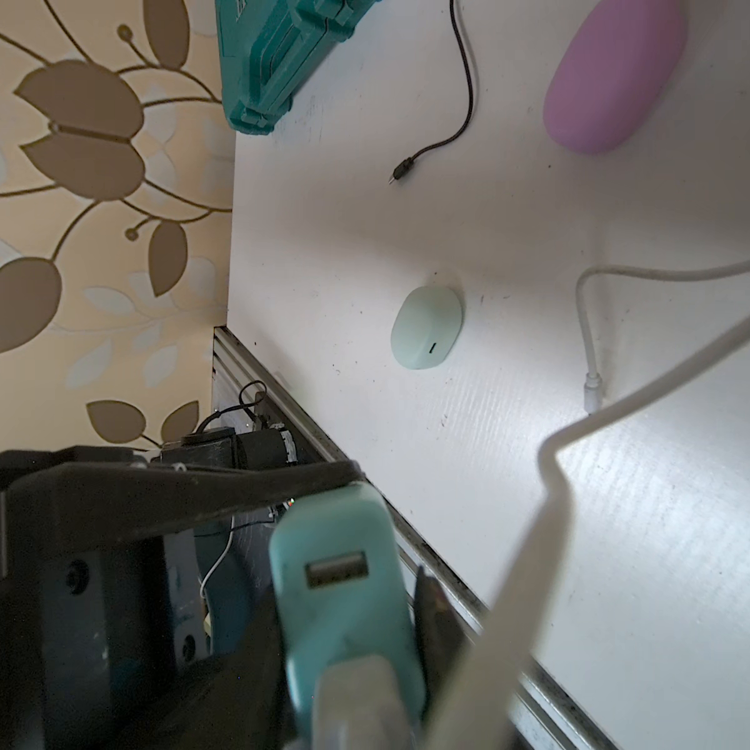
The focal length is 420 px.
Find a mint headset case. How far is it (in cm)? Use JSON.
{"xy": [427, 328], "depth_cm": 28.2}
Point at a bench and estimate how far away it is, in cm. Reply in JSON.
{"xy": [709, 519], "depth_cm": 18.1}
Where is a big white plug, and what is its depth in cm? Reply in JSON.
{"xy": [352, 701], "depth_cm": 6.9}
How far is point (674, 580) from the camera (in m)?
0.193
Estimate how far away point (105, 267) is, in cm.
61.9
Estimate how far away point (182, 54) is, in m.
0.581
